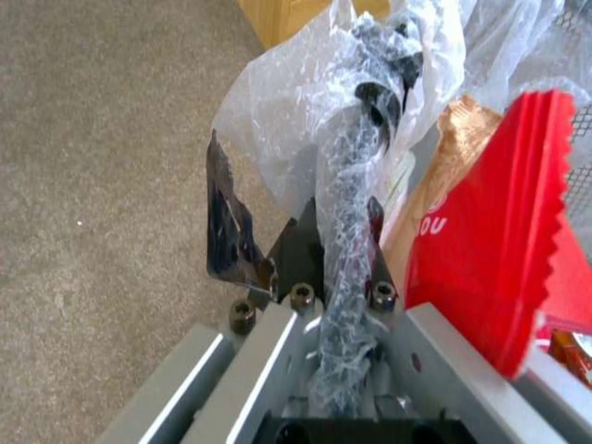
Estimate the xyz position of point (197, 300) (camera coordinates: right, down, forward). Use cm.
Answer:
(-12.9, 7.5, 38.8)

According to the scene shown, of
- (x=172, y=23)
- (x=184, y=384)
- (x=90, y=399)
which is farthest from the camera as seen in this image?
(x=172, y=23)

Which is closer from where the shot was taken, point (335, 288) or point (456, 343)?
point (456, 343)

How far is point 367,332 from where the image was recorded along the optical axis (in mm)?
101

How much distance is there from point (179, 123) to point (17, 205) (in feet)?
0.728

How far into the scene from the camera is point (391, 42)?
121mm

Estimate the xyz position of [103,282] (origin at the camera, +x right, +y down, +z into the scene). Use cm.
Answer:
(-24.3, 5.6, 37.4)

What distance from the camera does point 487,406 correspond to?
6.3cm

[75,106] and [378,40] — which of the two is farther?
[75,106]

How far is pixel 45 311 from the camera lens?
353mm

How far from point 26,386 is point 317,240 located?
38.9cm

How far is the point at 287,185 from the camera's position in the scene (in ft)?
0.475

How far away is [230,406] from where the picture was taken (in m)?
0.065

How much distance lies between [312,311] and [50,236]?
1.396 ft

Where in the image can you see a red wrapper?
[493, 235]

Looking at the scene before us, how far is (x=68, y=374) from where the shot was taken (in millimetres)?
336

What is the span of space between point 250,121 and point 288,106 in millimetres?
20

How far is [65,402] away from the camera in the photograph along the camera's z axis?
32.7 centimetres
